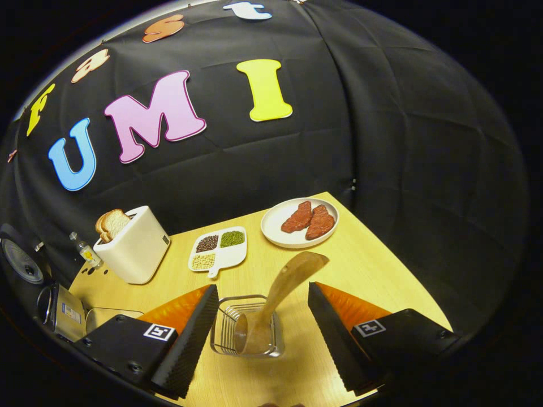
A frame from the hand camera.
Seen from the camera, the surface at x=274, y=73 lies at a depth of 19.9 in.
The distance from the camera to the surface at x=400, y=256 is 27.2 in.
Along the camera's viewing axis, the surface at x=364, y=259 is 12.6 in out.
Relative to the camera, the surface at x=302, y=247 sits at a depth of 15.2 in.
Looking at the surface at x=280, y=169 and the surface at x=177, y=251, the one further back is the surface at x=280, y=169.
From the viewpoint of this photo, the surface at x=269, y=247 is 16.8 in away.
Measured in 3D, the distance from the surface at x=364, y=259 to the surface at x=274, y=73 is 28.3 in.
